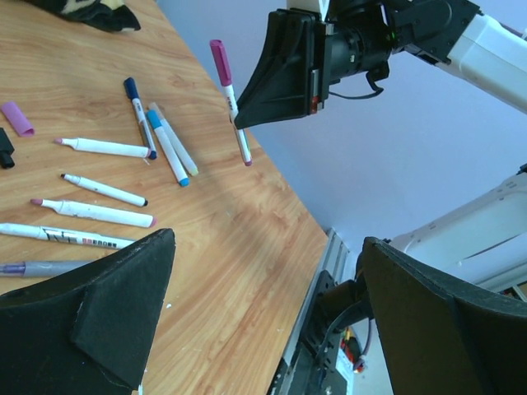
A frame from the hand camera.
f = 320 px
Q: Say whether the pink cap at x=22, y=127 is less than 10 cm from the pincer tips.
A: no
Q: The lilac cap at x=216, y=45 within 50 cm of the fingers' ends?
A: yes
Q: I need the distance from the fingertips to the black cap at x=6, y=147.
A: My estimate: 23.7 cm.
